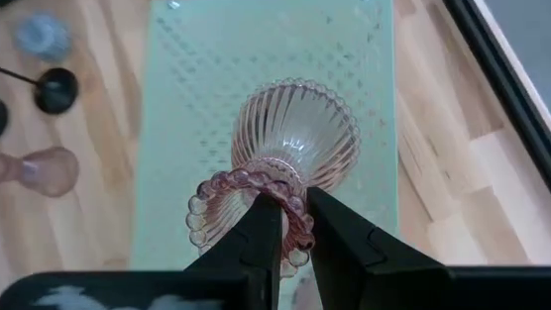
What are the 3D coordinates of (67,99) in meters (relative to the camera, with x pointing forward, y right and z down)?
(0.440, -0.288, -0.077)

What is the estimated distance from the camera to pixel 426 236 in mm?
369

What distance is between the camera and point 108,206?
0.422 metres

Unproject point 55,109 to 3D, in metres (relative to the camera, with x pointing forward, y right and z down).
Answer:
(0.442, -0.307, -0.064)

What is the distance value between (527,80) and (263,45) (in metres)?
0.320

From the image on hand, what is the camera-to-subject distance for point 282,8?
278 millimetres

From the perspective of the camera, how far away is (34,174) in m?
0.395

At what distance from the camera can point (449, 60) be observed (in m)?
0.387

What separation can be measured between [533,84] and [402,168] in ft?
0.599

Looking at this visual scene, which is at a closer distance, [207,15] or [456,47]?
[207,15]

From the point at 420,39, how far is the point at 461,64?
0.185 feet

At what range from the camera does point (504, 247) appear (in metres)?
0.359

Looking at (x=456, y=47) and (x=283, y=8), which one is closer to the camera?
(x=283, y=8)

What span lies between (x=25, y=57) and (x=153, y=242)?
1.295 ft

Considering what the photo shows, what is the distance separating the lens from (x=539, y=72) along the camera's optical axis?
0.400 meters

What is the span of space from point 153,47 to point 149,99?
49 mm

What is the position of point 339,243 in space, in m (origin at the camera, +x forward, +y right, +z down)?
(0.075, 0.015, 0.020)

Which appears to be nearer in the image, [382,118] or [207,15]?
[382,118]

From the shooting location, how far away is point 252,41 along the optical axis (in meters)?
0.279

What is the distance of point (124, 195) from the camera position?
1.380ft

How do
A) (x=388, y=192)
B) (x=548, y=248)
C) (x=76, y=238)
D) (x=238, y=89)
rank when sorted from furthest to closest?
(x=76, y=238) → (x=548, y=248) → (x=238, y=89) → (x=388, y=192)

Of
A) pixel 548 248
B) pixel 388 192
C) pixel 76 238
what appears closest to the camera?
pixel 388 192

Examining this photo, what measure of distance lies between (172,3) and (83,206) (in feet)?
0.969
